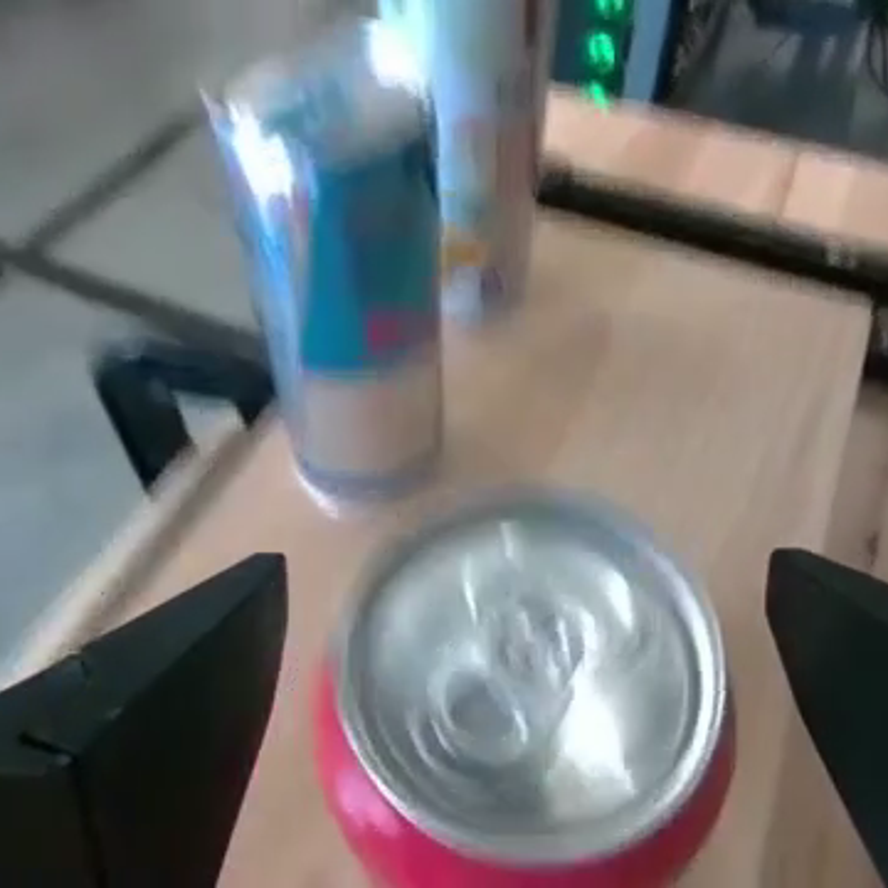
How much space is there between your fingertips and the can at (x=321, y=124)?
A. 109 mm
B. 222 mm
-> A
